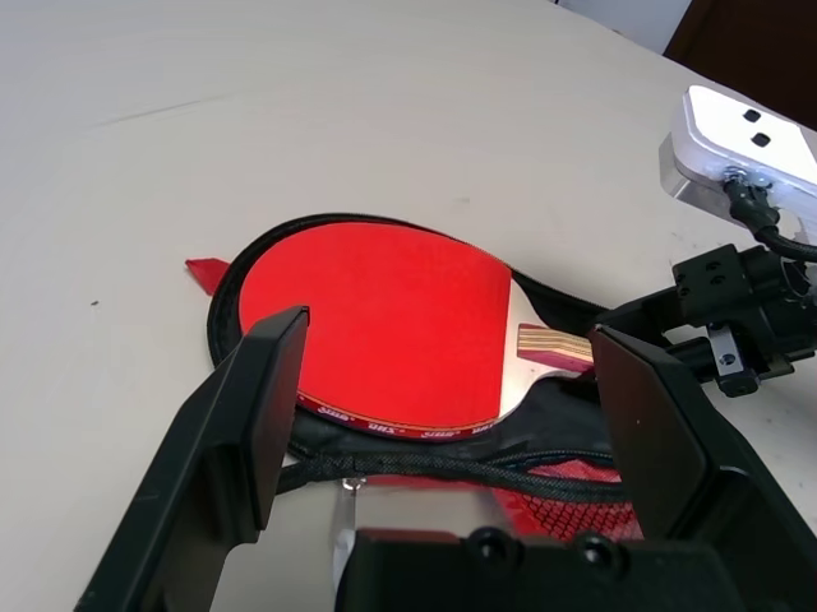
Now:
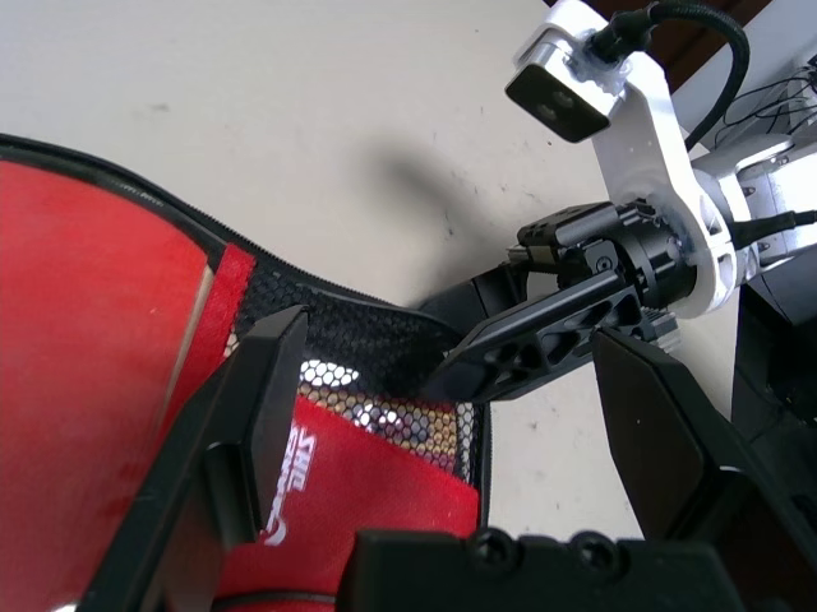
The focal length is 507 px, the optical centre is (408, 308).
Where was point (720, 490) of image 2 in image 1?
on the gripper
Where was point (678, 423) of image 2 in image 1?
on the gripper
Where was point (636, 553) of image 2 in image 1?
on the gripper
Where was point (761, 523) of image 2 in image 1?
on the gripper
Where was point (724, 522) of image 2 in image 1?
on the gripper
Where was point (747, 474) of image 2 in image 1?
on the gripper
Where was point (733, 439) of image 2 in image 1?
on the gripper
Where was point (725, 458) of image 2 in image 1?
on the gripper
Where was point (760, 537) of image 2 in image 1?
on the gripper
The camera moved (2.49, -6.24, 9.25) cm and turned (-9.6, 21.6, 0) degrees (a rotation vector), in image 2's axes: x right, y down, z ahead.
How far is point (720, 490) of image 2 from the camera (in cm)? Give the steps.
Same point in image 1: it moves with the camera, so can't triangulate
Depth by eye ≈ 7.8 cm
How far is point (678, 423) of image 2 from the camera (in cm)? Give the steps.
Same point in image 1: it moves with the camera, so can't triangulate
Depth by eye ≈ 8.7 cm
